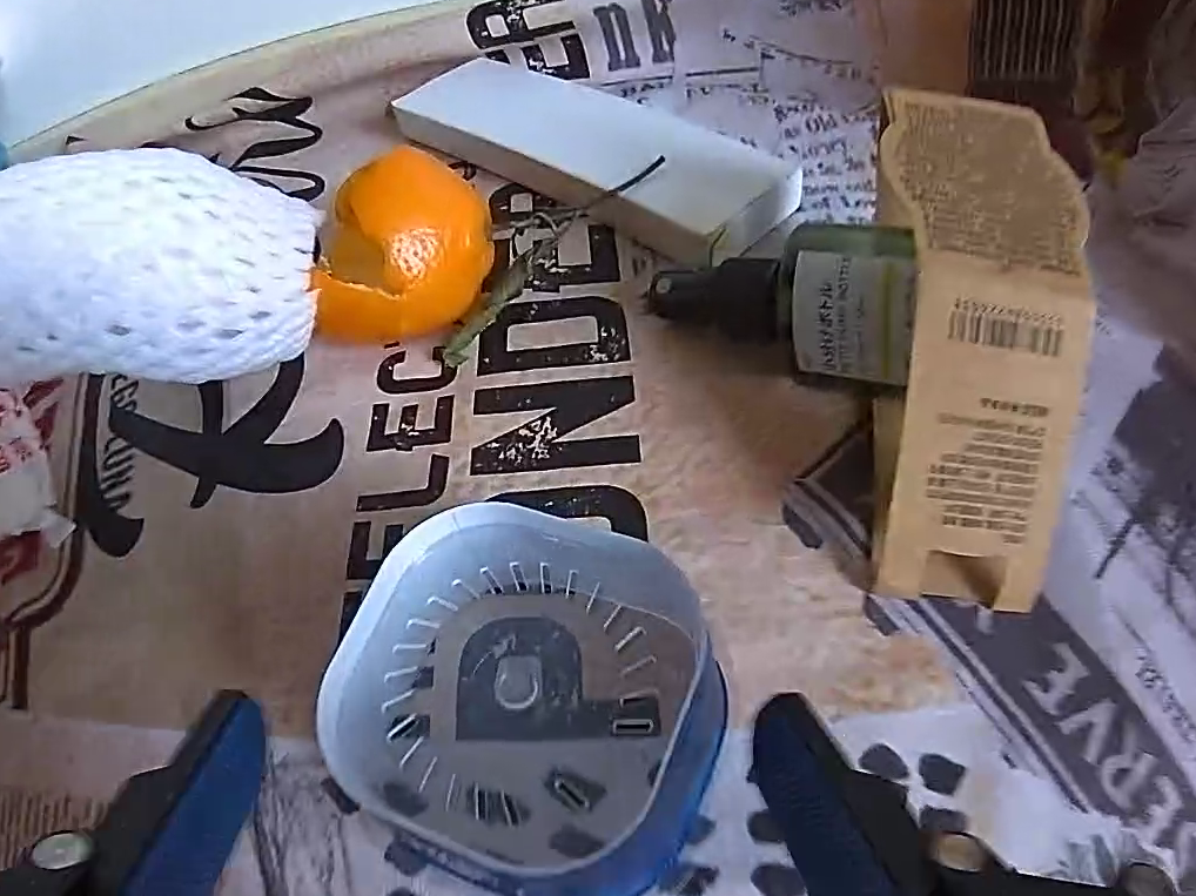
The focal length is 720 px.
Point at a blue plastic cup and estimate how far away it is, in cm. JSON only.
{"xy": [519, 740], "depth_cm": 12.8}
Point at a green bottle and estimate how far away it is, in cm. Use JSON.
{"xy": [831, 305], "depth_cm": 14.2}
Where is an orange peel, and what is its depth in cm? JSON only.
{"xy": [408, 247], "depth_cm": 16.7}
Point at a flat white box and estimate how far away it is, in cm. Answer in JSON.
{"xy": [596, 153], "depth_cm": 20.2}
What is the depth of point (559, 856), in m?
0.114
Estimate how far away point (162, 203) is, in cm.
14.1
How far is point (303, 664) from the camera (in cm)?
15.0
